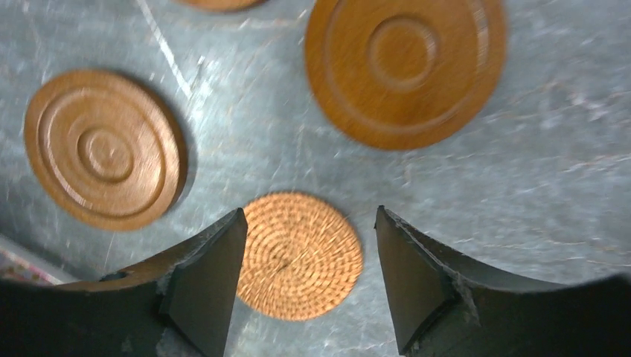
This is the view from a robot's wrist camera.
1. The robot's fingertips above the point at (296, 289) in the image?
Yes.
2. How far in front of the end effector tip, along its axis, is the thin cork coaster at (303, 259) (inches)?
0.6 inches.
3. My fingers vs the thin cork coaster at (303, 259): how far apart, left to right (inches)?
Left 0.2 inches.
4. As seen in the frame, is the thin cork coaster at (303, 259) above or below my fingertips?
Below.
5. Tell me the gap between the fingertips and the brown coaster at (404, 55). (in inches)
4.2 inches.
